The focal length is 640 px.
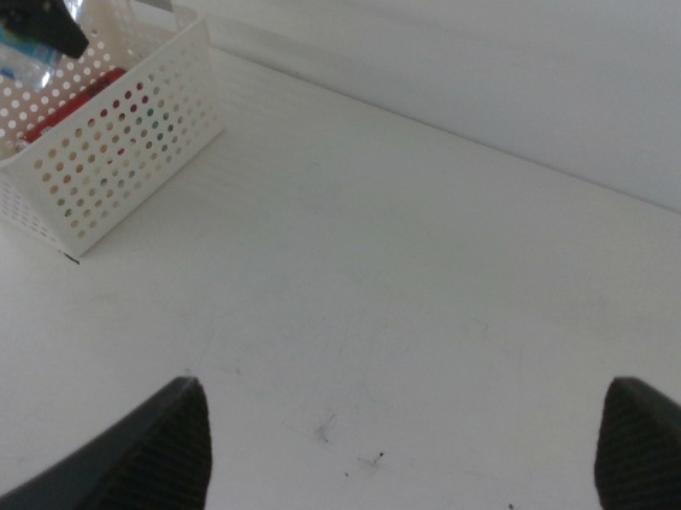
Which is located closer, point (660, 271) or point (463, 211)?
point (660, 271)

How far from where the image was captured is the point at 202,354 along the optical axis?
1.890 feet

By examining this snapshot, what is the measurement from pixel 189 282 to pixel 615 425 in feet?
1.819

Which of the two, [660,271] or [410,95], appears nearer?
[660,271]

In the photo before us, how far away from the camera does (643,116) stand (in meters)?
0.590

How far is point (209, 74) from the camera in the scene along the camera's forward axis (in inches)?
27.40

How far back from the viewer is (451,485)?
48.2 centimetres

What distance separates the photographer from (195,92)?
689 mm

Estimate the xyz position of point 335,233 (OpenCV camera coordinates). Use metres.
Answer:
(-0.005, -0.022, 0.648)

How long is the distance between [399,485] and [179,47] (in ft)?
1.491

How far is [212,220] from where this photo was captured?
675 millimetres

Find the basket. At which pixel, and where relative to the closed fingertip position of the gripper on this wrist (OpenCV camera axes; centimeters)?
(101,142), offset (-23.2, -13.5, 48.8)

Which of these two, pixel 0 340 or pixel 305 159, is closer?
pixel 0 340

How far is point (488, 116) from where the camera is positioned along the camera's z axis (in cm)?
71.1

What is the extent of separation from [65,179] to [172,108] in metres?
0.136

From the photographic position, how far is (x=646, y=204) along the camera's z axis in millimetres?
644

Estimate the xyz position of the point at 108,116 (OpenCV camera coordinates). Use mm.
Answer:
(-211, -126, 598)

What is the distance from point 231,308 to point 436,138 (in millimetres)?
306

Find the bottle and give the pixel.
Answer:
[19, 53]
